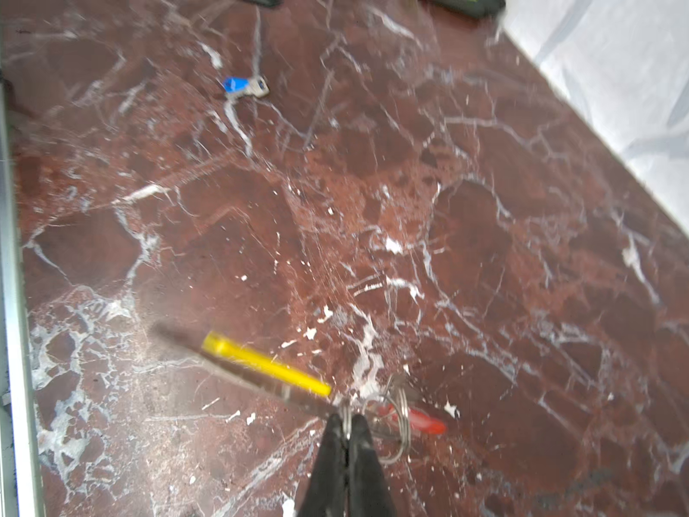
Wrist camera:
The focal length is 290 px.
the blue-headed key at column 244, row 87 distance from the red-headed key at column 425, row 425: 16 inches.
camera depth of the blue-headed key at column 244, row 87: 15 inches.
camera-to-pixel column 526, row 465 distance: 10 inches.
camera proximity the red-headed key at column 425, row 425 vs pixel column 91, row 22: The red-headed key at column 425, row 425.
